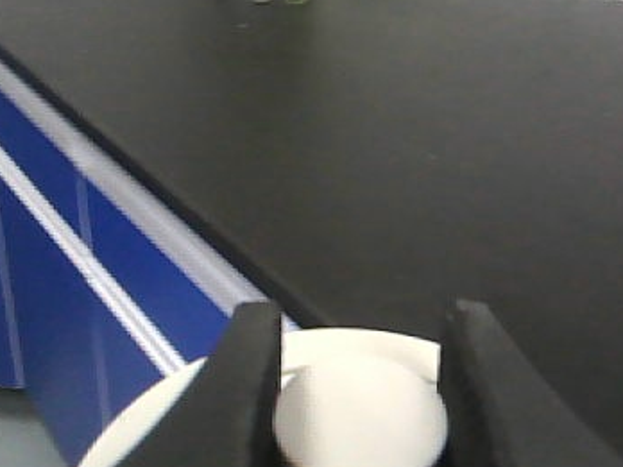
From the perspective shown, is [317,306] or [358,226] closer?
[317,306]

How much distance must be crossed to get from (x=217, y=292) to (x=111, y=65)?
0.345 metres

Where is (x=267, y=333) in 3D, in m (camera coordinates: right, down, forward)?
(-0.005, 0.012, 0.106)

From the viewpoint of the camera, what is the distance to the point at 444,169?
703mm

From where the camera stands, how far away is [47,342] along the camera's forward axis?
128.4 cm

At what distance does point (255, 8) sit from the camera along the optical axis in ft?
3.574

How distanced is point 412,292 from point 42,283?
2.555 feet

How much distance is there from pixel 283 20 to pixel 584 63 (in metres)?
0.361

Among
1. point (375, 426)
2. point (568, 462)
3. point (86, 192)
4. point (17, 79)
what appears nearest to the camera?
point (568, 462)

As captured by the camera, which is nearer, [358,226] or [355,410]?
[355,410]

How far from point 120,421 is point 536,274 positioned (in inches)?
18.39

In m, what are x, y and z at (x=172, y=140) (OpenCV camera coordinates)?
(-0.120, -0.081, 0.754)

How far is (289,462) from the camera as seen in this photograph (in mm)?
105

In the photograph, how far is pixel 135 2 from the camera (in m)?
1.116

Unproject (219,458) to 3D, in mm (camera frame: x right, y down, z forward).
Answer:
(-8, 20, 81)

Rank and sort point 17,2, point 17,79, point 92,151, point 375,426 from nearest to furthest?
point 375,426
point 92,151
point 17,79
point 17,2

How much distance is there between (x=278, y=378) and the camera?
0.355ft

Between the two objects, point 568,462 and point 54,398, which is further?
point 54,398

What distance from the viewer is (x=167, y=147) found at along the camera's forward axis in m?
0.740

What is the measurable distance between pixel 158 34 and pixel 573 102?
476 millimetres

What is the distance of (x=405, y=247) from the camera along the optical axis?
59.8 cm

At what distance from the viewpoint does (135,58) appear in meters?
0.933

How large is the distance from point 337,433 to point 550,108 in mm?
751
